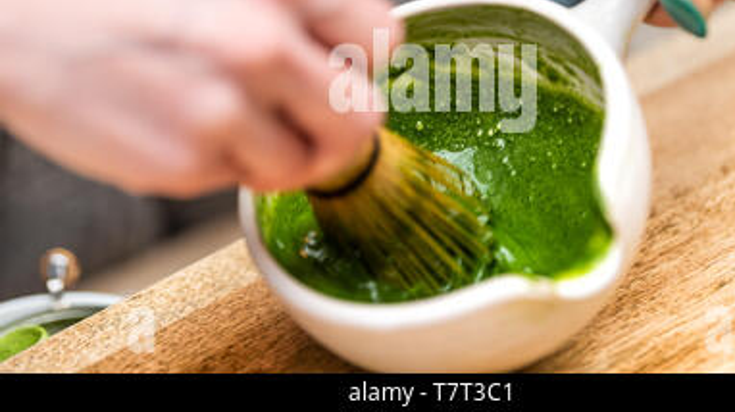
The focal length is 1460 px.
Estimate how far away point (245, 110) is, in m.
0.39
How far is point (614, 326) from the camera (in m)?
0.51
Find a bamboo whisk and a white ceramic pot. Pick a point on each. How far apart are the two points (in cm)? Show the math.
Bamboo whisk: at (406, 216), depth ~ 48.0 cm
White ceramic pot: at (503, 301), depth ~ 43.3 cm
Gap across the image ~ 3.6 cm
Depth gap = 48.0 - 43.3 = 4.7 cm
Distance = sqrt(gap across the image**2 + depth gap**2) = sqrt(3.6**2 + 4.7**2) = 5.9 cm
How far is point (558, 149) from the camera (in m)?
0.52
